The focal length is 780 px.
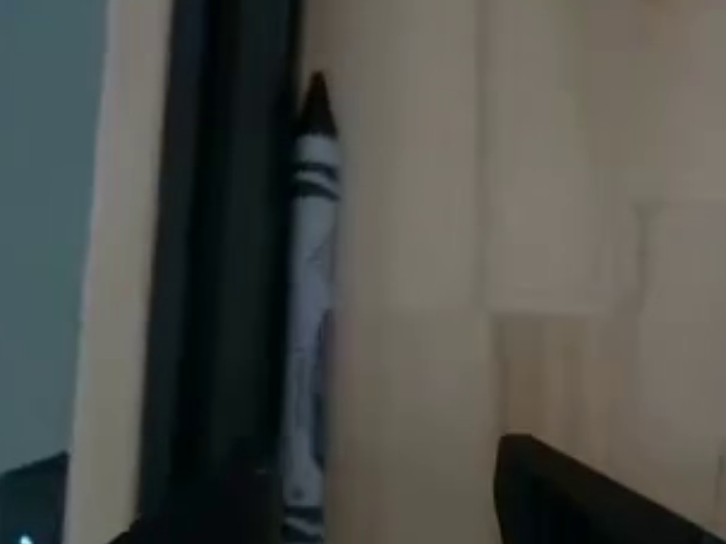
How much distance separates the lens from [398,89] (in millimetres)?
143

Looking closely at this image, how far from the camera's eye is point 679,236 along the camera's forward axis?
13.1 cm

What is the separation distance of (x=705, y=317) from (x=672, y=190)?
2.2cm

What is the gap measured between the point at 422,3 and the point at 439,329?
0.195 ft

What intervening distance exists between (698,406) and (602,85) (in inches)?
2.22

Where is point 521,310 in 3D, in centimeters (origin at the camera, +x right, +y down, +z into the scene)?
(2.7, 0.7, 13.2)

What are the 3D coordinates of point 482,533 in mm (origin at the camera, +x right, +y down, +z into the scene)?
(20, 43, 126)

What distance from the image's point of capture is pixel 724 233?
0.130 metres

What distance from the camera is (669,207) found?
0.133 meters

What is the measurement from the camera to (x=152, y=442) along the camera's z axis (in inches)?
4.48

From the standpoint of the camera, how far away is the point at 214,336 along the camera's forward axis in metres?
0.118

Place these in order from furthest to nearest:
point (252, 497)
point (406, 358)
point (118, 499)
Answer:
point (406, 358) → point (118, 499) → point (252, 497)

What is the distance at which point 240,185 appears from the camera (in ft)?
0.407

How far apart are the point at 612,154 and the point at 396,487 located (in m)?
0.067

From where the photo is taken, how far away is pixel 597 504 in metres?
0.081

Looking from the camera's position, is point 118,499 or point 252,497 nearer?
point 252,497

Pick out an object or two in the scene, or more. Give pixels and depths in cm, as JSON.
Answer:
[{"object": "dark rail", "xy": [214, 236], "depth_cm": 12.1}]

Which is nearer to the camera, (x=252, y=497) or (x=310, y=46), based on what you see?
(x=252, y=497)
